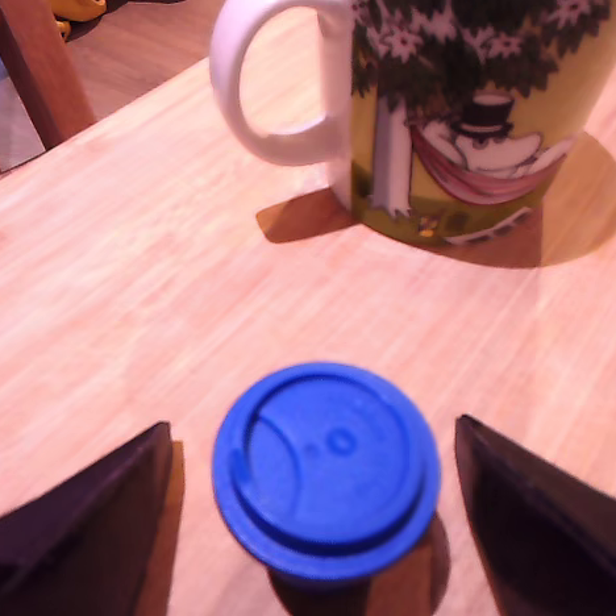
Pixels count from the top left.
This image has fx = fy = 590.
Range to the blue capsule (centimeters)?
It's 9.3 centimeters away.
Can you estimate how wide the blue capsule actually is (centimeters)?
Roughly 3.6 centimeters.
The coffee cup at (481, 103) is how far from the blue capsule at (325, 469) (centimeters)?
9.0 centimeters or so.
